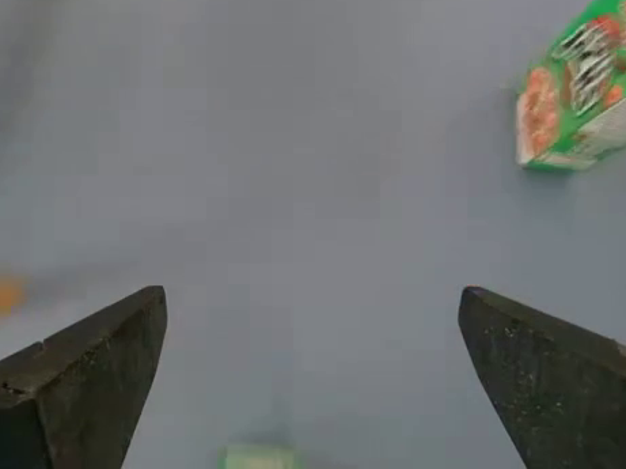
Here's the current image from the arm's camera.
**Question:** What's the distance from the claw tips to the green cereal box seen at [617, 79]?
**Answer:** 22.7 cm

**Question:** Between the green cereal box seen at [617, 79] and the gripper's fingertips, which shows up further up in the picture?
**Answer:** the green cereal box seen at [617, 79]

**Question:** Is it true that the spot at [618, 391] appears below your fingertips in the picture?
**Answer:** yes

